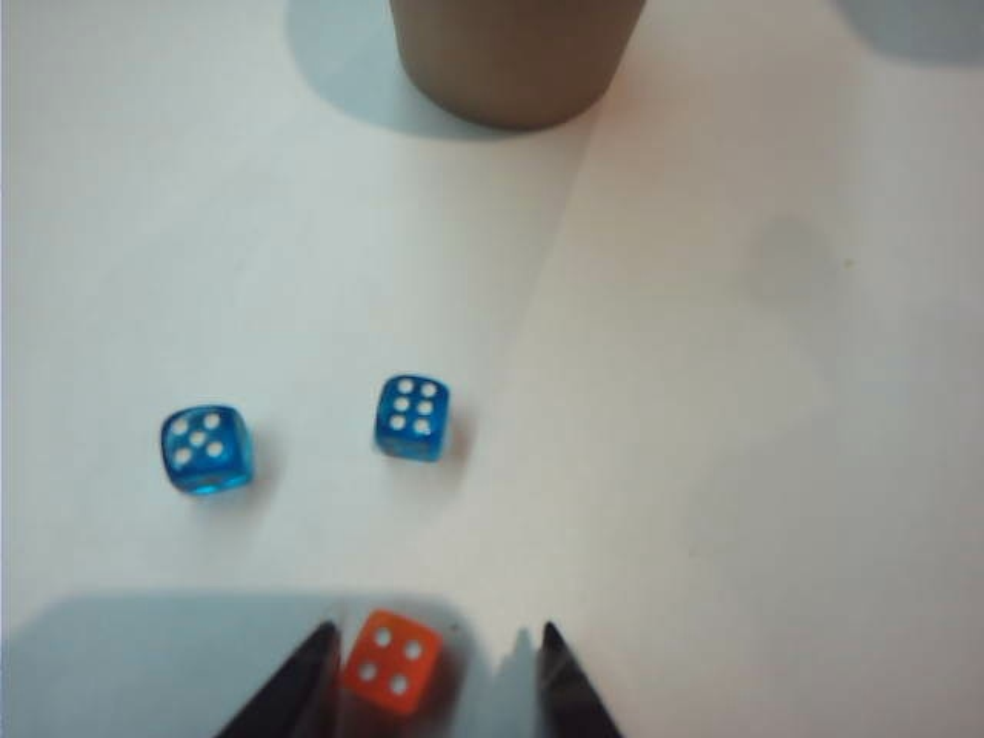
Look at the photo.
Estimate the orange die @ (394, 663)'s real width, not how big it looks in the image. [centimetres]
Approximately 1.2 centimeters.
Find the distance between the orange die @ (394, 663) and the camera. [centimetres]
Approximately 10.2 centimeters.
